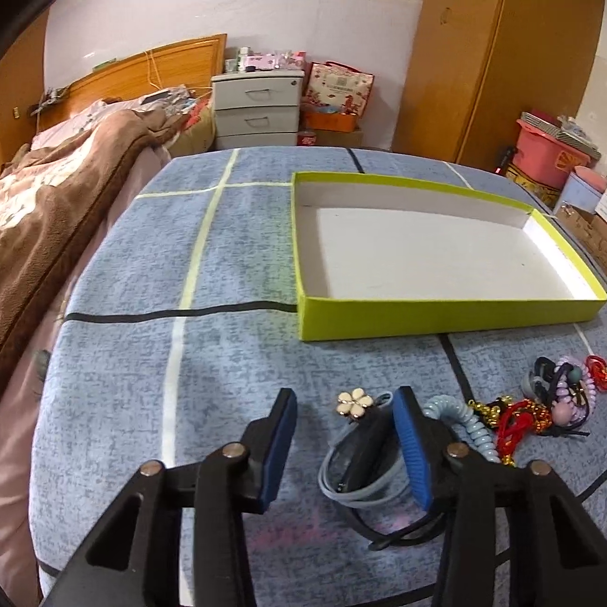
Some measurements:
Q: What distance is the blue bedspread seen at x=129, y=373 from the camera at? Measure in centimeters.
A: Approximately 11.9 centimeters
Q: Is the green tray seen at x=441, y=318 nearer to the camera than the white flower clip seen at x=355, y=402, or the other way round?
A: The white flower clip
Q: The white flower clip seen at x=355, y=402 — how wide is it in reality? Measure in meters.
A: Approximately 0.015 meters
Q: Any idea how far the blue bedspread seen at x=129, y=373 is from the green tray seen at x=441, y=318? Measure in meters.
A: Approximately 0.173 meters
